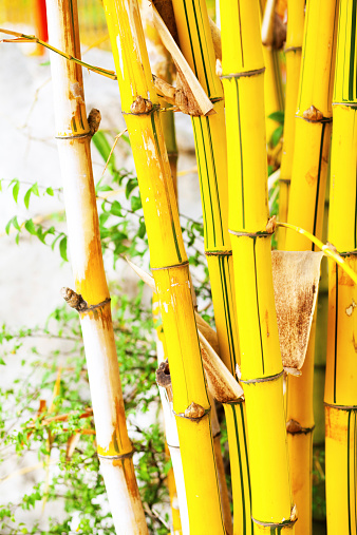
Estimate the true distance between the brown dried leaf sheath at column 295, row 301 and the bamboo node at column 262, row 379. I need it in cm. 15.9 centimeters
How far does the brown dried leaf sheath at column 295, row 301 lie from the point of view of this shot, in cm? 147.0 centimeters
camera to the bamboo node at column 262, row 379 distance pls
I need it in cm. 139.8 centimeters
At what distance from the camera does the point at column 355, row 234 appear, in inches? 58.4 inches
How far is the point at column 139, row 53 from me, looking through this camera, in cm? 135.5 centimeters
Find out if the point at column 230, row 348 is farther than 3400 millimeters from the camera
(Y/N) N
